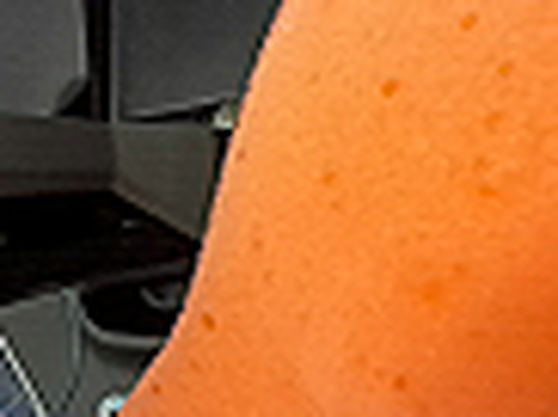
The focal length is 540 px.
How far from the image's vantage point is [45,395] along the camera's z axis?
1.651ft

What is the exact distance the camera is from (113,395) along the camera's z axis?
1.542 ft

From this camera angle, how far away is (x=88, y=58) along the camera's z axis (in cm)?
49.9

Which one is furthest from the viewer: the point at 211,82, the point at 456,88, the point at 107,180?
the point at 211,82

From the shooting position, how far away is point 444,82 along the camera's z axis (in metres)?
0.07

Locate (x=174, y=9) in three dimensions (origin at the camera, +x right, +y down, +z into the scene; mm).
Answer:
(-91, -177, 500)

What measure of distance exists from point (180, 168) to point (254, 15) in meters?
0.21

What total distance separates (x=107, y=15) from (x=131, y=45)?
0.04 metres

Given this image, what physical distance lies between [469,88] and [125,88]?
0.49 meters

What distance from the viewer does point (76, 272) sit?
260 millimetres

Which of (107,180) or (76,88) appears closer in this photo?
(107,180)

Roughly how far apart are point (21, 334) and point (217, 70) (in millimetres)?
302

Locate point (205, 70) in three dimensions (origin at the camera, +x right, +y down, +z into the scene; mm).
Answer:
(-62, -118, 478)

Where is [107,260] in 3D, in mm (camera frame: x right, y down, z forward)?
(-86, 27, 279)

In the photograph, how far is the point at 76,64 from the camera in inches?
19.57

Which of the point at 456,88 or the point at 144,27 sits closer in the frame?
the point at 456,88

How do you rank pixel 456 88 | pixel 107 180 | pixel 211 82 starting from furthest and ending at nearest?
pixel 211 82
pixel 107 180
pixel 456 88

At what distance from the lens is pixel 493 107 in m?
0.06

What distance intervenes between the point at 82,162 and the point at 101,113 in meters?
0.26

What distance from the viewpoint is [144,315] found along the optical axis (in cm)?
46.7

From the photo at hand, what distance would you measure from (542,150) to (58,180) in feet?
0.74

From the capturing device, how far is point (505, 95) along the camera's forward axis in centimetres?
6.1

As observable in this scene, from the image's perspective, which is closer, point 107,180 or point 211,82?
point 107,180
